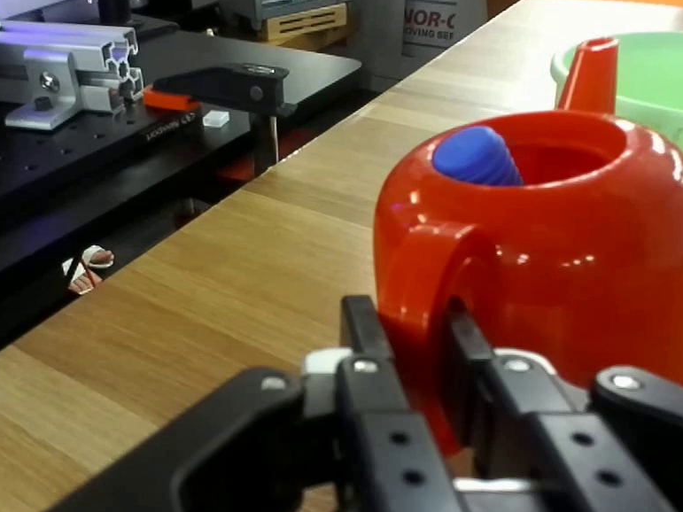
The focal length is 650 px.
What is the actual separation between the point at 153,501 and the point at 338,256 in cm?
24.0

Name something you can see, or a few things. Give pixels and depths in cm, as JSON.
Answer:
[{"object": "red toy watering can", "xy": [574, 267], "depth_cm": 17.0}]

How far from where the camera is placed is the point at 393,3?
8.057 feet

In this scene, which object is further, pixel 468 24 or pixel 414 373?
pixel 468 24

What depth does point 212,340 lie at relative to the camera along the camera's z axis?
0.875ft

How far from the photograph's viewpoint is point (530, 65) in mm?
577

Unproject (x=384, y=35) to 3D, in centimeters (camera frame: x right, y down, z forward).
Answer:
(16.1, -85.2, 254.0)

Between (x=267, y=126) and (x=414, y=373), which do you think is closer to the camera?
(x=414, y=373)

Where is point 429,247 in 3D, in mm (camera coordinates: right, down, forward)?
(21, -2, 161)

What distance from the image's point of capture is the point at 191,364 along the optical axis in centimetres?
25.5

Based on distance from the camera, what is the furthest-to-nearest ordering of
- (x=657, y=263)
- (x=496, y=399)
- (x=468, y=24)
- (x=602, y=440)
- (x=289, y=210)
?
(x=468, y=24) > (x=289, y=210) > (x=657, y=263) > (x=496, y=399) > (x=602, y=440)

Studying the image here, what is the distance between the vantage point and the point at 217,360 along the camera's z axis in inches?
10.16

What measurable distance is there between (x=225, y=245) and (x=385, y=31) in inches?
93.44

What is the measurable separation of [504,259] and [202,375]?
13.2cm

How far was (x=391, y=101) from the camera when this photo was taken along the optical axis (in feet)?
1.641

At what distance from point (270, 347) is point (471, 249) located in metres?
0.124

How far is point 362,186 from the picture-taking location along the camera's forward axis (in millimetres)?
385

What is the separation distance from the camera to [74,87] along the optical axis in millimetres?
407
